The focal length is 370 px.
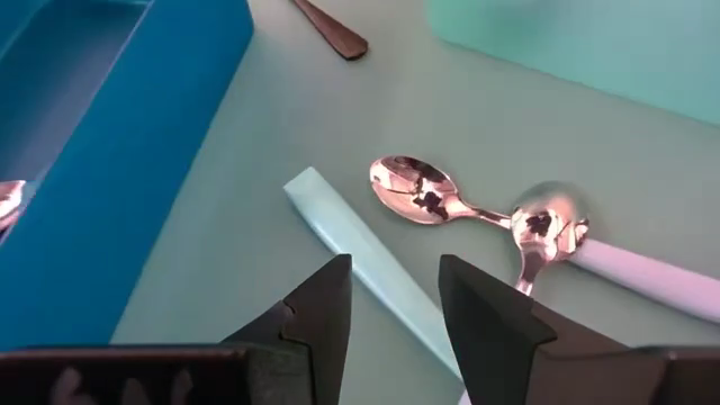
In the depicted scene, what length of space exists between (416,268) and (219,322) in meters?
0.09

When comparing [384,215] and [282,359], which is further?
[384,215]

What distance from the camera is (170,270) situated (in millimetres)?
172

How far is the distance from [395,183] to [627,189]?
103mm

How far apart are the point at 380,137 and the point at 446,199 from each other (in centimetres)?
4.8

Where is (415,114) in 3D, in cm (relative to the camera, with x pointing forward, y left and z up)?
(18.8, -2.7, 4.7)

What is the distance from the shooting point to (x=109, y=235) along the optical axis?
5.86 inches

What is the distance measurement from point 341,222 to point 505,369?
103mm

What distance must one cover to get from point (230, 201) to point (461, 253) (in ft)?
0.38

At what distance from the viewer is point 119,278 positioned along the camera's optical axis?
0.16m

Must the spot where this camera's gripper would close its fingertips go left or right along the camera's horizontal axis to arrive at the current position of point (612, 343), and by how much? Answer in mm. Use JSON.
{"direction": "right", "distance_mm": 29}

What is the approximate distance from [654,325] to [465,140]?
10.8 cm

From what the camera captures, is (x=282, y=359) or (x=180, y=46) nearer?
(x=282, y=359)

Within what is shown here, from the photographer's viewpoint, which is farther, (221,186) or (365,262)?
(221,186)

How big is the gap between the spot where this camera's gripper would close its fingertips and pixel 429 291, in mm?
52

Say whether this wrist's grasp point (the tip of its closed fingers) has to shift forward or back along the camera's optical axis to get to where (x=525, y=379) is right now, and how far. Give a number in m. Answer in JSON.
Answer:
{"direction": "back", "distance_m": 0.049}

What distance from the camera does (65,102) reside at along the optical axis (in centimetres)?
21.9

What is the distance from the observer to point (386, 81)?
0.20 m

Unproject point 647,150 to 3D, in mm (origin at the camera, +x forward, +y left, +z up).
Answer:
(166, -131, 26)

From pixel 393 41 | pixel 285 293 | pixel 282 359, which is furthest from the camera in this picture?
pixel 393 41

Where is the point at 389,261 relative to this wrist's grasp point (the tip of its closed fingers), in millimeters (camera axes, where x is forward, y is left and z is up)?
(42, -1, -4)

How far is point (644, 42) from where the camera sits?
6.07 inches

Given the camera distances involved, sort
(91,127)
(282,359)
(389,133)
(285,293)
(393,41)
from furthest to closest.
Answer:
(393,41) > (389,133) > (285,293) > (91,127) > (282,359)

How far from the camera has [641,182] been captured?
0.16 m

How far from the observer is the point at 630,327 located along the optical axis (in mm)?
140

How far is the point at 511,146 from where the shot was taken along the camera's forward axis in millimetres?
174

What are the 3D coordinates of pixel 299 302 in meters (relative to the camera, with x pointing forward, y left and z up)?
(0.074, 0.013, -0.019)
